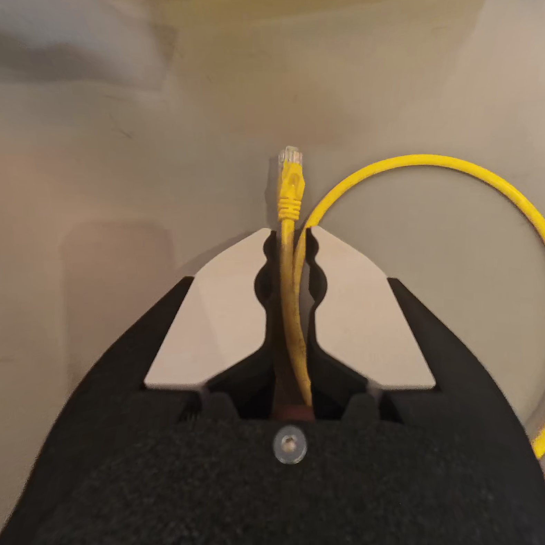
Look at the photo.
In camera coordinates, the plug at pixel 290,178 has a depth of 14 cm.
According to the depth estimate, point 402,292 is 9 cm from the camera.
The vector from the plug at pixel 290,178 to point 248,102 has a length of 6 cm.
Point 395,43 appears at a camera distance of 17 cm.
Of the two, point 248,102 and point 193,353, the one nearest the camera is point 193,353.
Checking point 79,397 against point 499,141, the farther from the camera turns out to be point 499,141.
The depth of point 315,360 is 7 cm.
